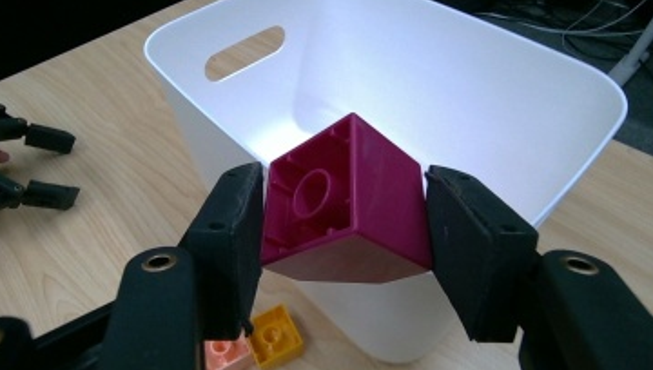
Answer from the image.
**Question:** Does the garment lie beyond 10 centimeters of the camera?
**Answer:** I can't tell, because I don't see any garment.

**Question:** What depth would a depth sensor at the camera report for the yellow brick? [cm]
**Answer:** about 26.4 centimeters

